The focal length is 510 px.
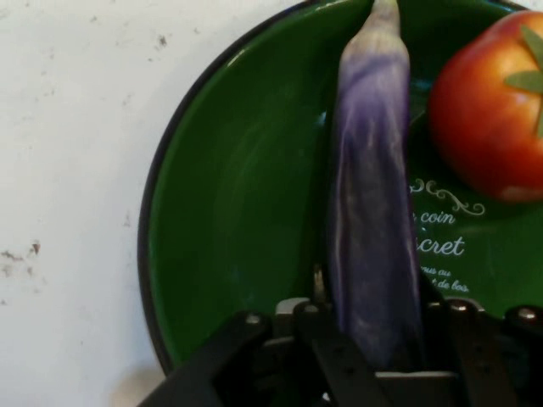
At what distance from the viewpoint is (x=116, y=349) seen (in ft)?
0.71

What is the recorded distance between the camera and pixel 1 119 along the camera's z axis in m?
0.24

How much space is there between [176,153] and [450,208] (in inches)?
4.92

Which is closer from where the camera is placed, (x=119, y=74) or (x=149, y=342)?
(x=149, y=342)

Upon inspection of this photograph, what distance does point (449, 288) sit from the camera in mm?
224

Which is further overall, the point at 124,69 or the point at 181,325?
the point at 124,69

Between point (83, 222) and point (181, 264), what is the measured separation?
5.6 cm

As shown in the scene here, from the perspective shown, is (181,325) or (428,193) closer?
(181,325)

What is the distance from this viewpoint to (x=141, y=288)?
0.640 feet

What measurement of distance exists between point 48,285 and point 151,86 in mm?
103

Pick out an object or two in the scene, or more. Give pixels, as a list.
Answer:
- purple eggplant [373, 212]

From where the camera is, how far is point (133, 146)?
0.24 metres

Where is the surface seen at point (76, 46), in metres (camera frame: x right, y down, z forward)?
(-0.096, -0.077, 0.255)

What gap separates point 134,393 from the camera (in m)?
0.21

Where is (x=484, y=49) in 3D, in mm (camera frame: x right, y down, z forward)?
(80, -58, 196)

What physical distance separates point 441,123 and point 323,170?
5.6 centimetres

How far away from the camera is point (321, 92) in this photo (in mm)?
246

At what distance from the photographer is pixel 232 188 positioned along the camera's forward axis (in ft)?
0.76
